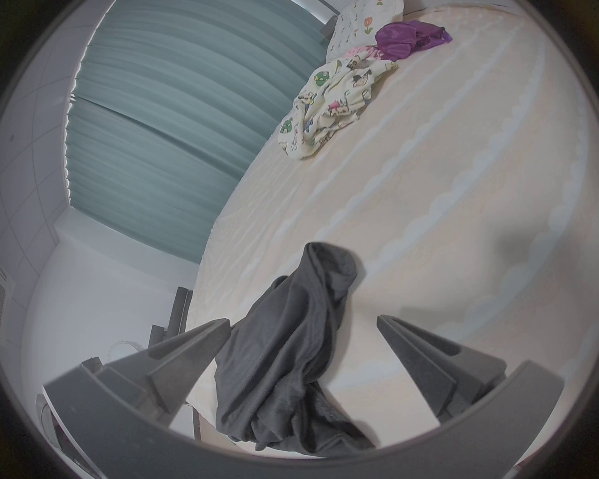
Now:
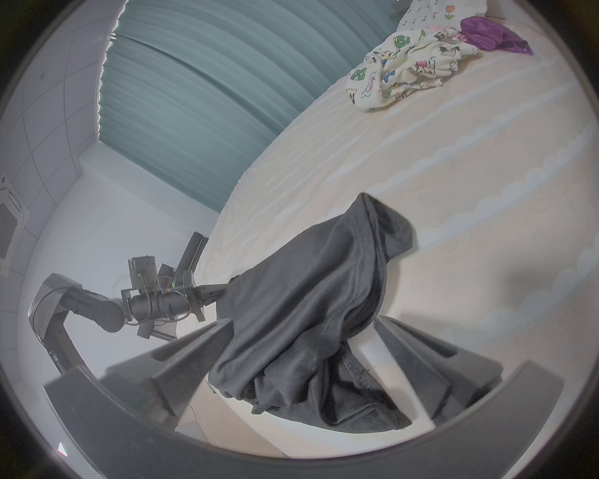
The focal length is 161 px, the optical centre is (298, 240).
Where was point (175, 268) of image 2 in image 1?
[166, 328]
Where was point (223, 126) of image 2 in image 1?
[187, 180]
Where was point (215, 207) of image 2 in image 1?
[194, 259]
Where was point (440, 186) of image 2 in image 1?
[351, 239]
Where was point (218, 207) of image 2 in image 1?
[197, 259]
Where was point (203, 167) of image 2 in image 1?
[175, 222]
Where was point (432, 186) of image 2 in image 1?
[344, 239]
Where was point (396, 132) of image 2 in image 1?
[320, 183]
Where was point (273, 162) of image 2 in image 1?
[236, 212]
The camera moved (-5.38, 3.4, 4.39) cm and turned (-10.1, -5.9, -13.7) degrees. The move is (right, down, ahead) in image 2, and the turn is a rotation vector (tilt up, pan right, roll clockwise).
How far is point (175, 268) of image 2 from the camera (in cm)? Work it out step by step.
Match in image 1: (166, 328)
Lens distortion: too large to triangulate
Estimated depth ≈ 191.5 cm
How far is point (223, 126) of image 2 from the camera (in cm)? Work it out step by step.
Match in image 1: (187, 180)
Lens distortion: too large to triangulate
Estimated depth ≈ 134.2 cm
